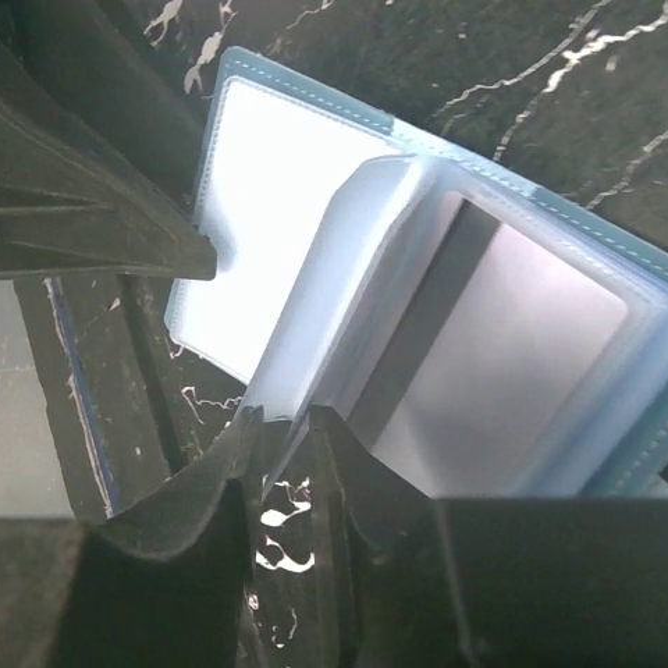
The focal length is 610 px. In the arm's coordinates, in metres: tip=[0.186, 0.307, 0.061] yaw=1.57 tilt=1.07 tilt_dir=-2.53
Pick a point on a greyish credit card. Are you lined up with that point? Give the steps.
Greyish credit card: pixel (517, 334)
Where the gripper would land if lowered vertically: (384, 397)
Offset right in the image ~ 0.039 m
Offset up in the image ~ 0.020 m
Image right, in the arm's axes = (cos(yaw), sin(yaw)) = (cos(1.57), sin(1.57)) = (0.001, 1.000)
Image up, in the arm's axes = (-sin(yaw), cos(yaw)) = (-1.000, 0.001)
Move = offset right * image right + offset up * image up = 0.039 * (0.001, 1.000) + 0.020 * (-1.000, 0.001) = (-0.020, 0.039) m
New position = tip + move = (0.186, 0.307) + (-0.020, 0.039) = (0.166, 0.346) m
Distance to move = sqrt((-0.020)**2 + 0.039**2) = 0.044 m
Lined up (within 0.02 m)? 0.044 >= 0.02, so no
